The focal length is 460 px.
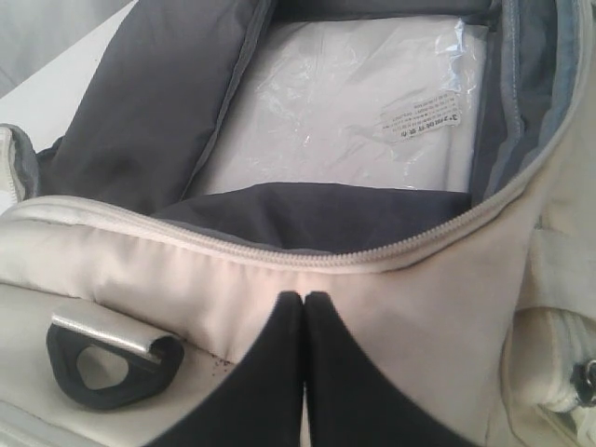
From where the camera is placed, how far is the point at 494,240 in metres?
0.142

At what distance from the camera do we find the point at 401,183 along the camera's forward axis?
28.0cm

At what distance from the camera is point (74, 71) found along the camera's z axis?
534mm

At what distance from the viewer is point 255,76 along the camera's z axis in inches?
14.21

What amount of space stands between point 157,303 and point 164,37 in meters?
0.270

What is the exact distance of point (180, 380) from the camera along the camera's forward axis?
0.144 metres

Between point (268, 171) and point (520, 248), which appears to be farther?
point (268, 171)

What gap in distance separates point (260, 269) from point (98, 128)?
0.230m

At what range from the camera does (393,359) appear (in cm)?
12.4

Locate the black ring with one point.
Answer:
[113, 358]

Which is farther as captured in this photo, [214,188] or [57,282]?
[214,188]

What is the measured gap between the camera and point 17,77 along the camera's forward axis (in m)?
0.583

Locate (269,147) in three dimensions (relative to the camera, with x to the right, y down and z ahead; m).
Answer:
(-0.019, -0.039, 0.324)

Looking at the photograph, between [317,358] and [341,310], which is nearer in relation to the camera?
[317,358]

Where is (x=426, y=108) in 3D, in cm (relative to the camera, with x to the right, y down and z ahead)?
(8.6, -6.3, 30.5)

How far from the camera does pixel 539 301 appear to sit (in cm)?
15.1

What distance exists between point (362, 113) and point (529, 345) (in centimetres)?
20.7

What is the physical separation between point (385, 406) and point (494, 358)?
0.254ft
